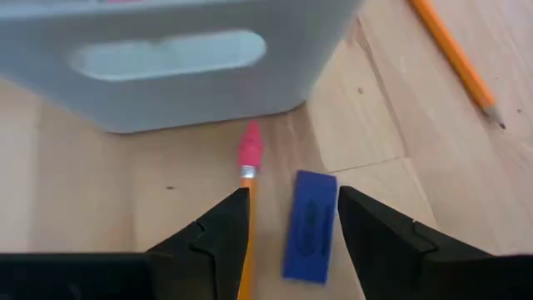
(1) If you want to line up with the pencil near x=475, y=84, is it a left or a right move?
Options: right | left
Solution: right
(2) how far left or right do the fingers have to go to be in line with the blue eraser near x=308, y=251
Solution: 8 millimetres to the right
(3) What advance is still needed to bring the fingertips level with the pencil near x=475, y=84?
Options: 121 millimetres | 63 millimetres
Solution: 63 millimetres
(4) To aim straight at the blue eraser near x=308, y=251, how far up or down in the tool frame should the gripper travel?
Options: 30 millimetres down | 30 millimetres up
Solution: 30 millimetres down
